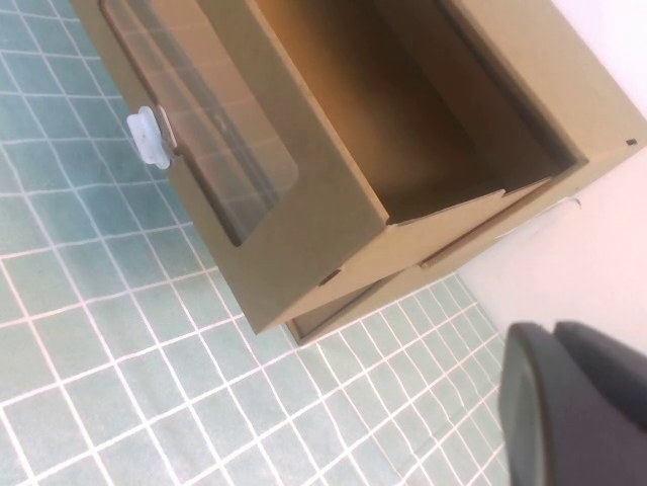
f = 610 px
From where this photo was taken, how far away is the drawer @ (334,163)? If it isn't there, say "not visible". In this image, the depth of the drawer @ (334,163) is roughly 28.8 centimetres.
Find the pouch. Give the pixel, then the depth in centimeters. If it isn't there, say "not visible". not visible
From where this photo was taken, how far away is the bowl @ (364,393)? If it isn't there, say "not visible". not visible
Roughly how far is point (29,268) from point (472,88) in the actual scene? Taking depth into account, point (29,268) and point (472,88) are 42.8 centimetres apart.
